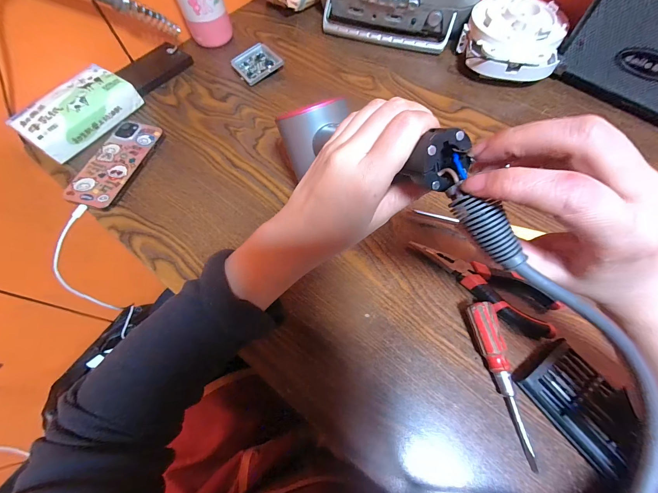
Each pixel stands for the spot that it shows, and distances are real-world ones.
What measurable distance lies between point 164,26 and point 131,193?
284 mm

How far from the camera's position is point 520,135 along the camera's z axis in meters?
0.125

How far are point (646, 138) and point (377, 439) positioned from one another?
20.31 inches

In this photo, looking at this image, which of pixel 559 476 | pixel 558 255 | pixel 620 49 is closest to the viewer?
pixel 558 255

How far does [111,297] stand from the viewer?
624 mm

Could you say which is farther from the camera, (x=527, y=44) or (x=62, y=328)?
(x=62, y=328)

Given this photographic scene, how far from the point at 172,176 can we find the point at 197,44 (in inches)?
10.75

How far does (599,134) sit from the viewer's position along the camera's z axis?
4.33 inches

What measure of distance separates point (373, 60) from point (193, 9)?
29.4 cm

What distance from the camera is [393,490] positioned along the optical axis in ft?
0.769

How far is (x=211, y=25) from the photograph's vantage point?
464mm

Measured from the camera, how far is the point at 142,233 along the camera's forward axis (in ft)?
1.126

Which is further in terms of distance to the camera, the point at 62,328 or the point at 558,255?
the point at 62,328

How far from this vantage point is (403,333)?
0.292 m

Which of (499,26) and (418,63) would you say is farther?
(418,63)

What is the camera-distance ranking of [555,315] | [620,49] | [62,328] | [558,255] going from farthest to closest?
[62,328] → [620,49] → [555,315] → [558,255]

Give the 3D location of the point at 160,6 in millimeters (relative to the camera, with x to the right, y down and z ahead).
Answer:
(-324, -462, 543)

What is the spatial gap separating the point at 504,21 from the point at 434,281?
1.335 feet

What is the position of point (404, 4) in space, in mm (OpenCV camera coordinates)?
(122, -390, 454)

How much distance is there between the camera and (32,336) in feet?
2.310

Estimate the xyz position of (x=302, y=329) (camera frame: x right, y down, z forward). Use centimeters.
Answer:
(-2.8, 8.6, 29.2)

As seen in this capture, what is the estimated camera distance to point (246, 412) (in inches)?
14.97

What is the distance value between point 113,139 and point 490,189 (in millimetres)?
474
